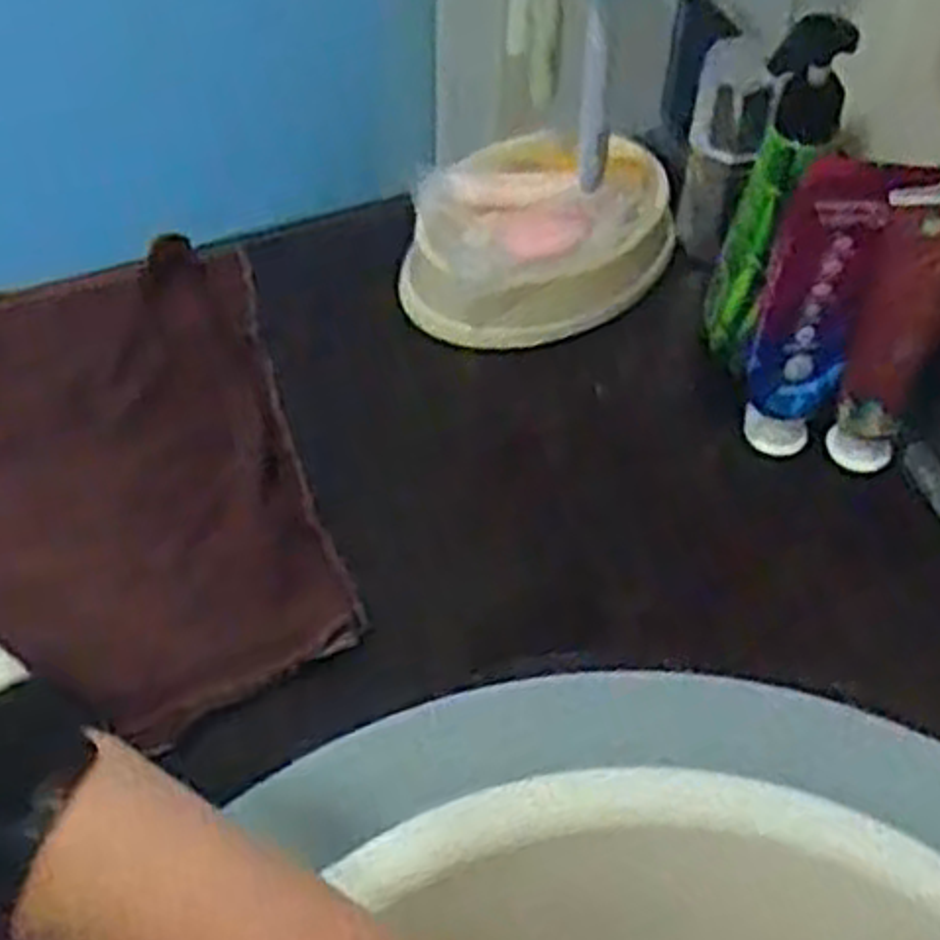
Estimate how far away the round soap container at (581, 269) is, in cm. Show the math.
Edge pixels: (406, 248), (674, 247)
True size ≈ 13.7 cm
Apparent size = sqrt((674 - 406)^2 + (248 - 247)^2) = 268 px
Focal length ≈ 1320 px
Depth = focal length * true size / apparent size = 1320 * 13.7 / 268 = 67.5 cm
